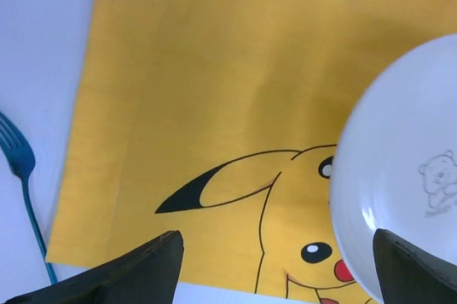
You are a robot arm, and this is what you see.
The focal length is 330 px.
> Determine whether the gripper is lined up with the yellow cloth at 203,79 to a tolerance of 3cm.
No.
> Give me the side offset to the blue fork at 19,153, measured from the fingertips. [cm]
19.2cm to the left.
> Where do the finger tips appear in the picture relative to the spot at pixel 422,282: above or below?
Above.
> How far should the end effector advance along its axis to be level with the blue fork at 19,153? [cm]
9.8cm.
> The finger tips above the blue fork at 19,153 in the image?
No.
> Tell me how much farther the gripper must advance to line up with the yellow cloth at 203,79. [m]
0.152m.
